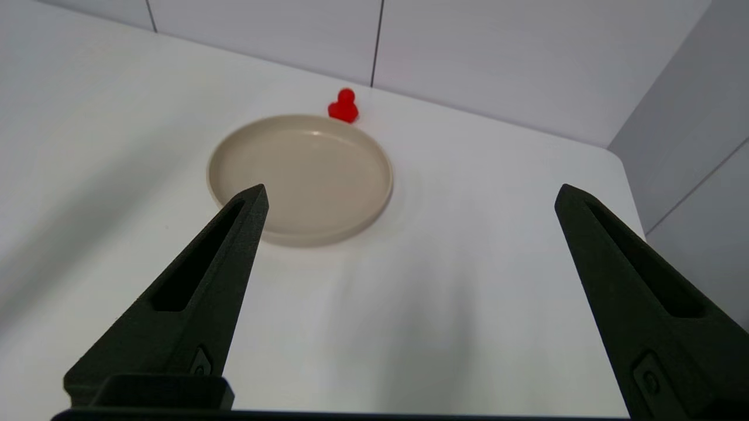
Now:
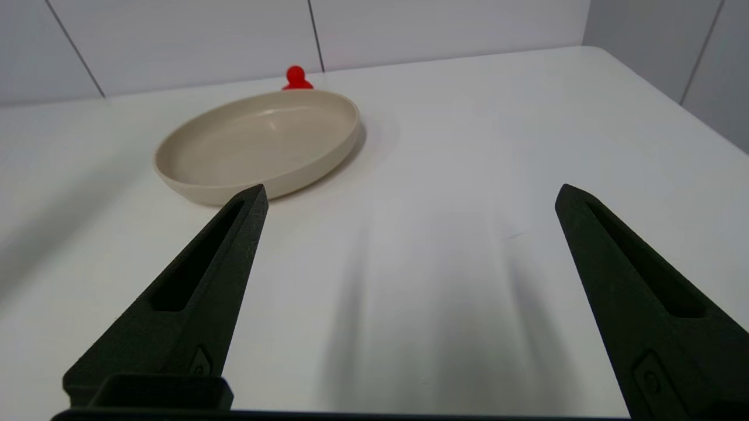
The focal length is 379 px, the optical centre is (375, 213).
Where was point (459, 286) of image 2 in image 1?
[419, 387]
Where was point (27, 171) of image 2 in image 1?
[86, 113]
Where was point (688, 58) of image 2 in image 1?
[701, 173]
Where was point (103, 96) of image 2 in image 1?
[159, 31]
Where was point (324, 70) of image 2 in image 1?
[372, 85]
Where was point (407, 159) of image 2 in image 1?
[418, 236]
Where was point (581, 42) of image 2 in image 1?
[610, 143]
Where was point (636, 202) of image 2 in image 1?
[573, 354]
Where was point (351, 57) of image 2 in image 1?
[403, 82]
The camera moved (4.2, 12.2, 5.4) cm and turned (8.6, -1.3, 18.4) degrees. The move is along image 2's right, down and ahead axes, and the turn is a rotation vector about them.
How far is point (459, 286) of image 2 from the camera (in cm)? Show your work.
Same point in image 1: (419, 387)
Lens distortion: small
With the camera's turn undone = (419, 387) rotated by (-8.6, 1.3, -18.4) degrees = (499, 434)
Parallax in y = 434 - 286 = 148 px
Pixels from centre = 434 - 213 = 221 px
Depth = (focal length * move down - pixels from centre * move ahead) / parallax = (379 * 12.2 - 221 * 5.4) / 148 = (4623.8 - 1193.4) / 148 = 3430.4 / 148 = 23.2 cm
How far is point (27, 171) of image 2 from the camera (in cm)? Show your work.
Same point in image 1: (86, 113)
Lens distortion: small
With the camera's turn undone = (86, 113) rotated by (-8.6, 1.3, -18.4) degrees = (95, 264)
Parallax in y = 264 - 171 = 93 px
Pixels from centre = 264 - 213 = 51 px
Depth = (focal length * move down - pixels from centre * move ahead) / parallax = (379 * 12.2 - 51 * 5.4) / 93 = (4623.8 - 275.4) / 93 = 4348.4 / 93 = 46.8 cm
